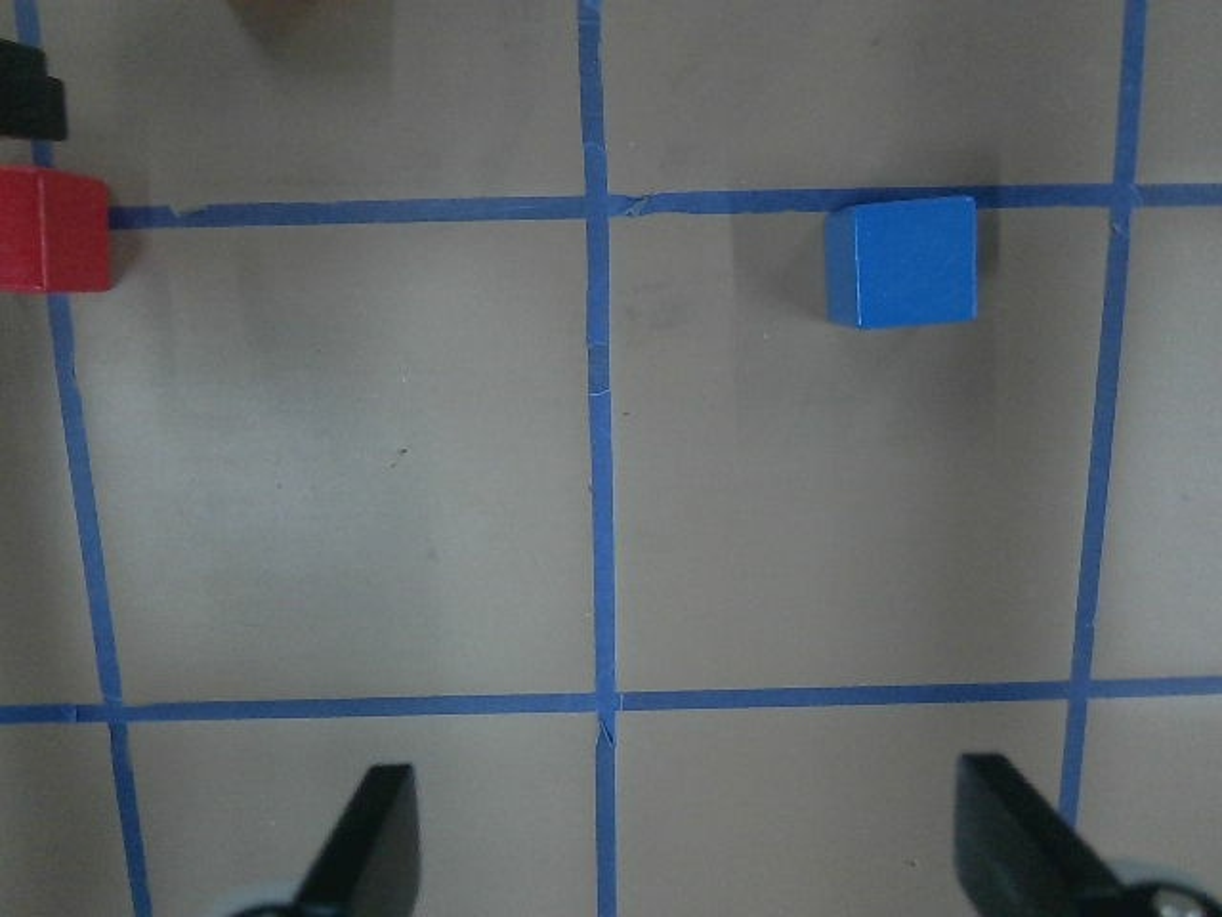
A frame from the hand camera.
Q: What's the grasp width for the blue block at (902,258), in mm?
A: 61 mm
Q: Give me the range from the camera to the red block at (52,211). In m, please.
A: 0.356 m
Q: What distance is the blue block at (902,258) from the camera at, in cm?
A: 35.6 cm
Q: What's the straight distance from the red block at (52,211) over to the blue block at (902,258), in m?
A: 0.344 m
